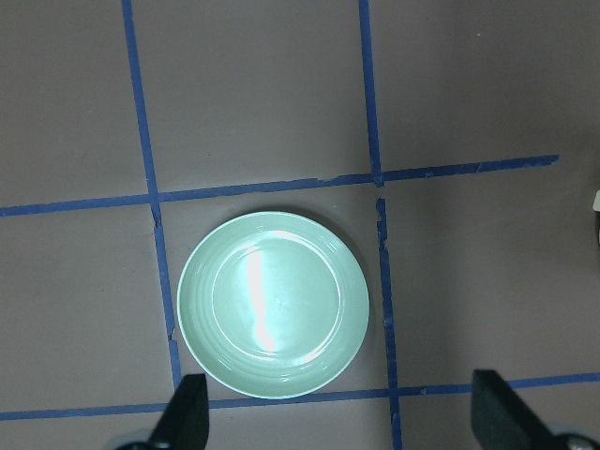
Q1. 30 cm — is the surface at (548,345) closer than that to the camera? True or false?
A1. False

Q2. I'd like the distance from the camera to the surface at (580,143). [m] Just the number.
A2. 0.448

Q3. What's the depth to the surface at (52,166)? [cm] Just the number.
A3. 47.4

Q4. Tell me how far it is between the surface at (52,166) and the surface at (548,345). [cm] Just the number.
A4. 57.9

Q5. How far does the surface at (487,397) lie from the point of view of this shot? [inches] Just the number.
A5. 5.3

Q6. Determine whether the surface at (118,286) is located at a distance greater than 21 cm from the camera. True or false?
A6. True

